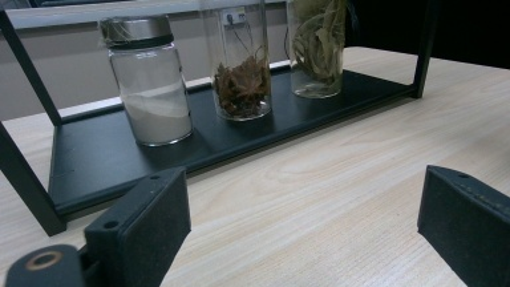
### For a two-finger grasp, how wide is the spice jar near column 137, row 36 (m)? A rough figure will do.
0.05 m.

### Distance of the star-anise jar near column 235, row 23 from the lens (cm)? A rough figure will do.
26 cm.

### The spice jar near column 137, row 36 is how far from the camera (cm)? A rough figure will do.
22 cm.

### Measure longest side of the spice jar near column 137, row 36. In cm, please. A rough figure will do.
11 cm.

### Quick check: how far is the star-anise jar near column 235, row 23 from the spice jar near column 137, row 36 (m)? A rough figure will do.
0.09 m.

